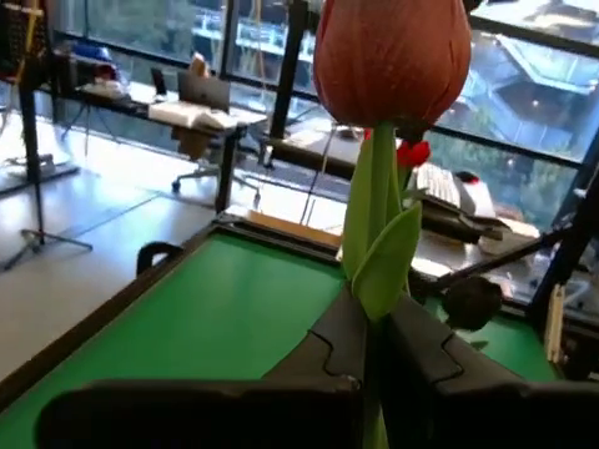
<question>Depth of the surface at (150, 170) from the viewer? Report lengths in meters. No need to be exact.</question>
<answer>About 3.4 metres.</answer>
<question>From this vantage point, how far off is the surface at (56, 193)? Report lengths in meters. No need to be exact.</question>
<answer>About 2.7 metres.</answer>
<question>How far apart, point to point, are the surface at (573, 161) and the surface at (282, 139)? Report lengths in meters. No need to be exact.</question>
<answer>About 3.1 metres.</answer>
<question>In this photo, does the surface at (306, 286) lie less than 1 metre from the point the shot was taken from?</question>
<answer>Yes.</answer>
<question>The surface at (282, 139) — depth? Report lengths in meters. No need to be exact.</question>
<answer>About 1.2 metres.</answer>
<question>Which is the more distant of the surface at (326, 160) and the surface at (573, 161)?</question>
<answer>The surface at (573, 161).</answer>
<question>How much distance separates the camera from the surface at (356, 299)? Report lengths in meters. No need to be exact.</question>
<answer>About 0.1 metres.</answer>
